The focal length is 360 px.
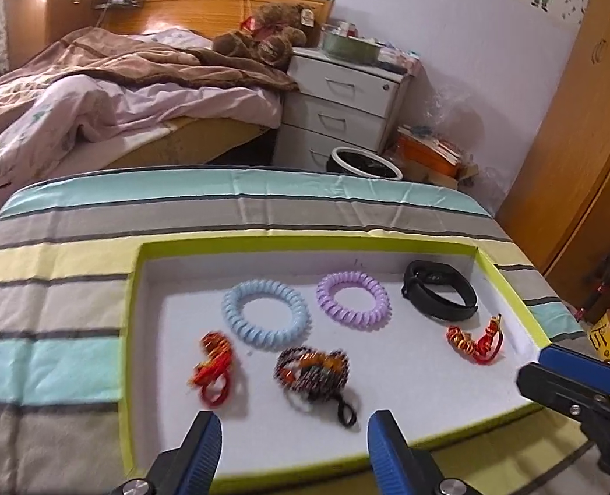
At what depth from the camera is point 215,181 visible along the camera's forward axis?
34.9cm

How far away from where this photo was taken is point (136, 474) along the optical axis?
104 millimetres

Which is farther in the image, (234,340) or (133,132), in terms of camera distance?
(133,132)

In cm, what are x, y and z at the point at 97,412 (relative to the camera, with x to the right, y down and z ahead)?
(-10.7, 7.8, 14.6)

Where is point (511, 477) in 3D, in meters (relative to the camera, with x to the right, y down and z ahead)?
(0.131, 0.132, 0.159)

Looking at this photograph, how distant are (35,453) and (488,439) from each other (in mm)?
260

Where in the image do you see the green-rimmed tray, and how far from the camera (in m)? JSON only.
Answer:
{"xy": [131, 361], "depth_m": 0.151}

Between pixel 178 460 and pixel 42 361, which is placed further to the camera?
pixel 42 361

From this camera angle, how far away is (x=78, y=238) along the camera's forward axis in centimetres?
25.0

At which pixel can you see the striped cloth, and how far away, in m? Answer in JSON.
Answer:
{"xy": [27, 361], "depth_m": 0.154}

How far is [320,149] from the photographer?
1.32m

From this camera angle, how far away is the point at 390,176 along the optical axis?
1208mm

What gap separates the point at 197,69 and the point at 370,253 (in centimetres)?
105.7

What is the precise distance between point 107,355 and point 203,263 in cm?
8.7

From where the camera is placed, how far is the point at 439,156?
1384 mm

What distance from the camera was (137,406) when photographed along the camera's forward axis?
14.3 centimetres

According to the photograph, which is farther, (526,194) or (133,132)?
(526,194)

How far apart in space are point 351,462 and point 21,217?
1.114 ft

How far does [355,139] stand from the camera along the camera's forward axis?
126.2cm
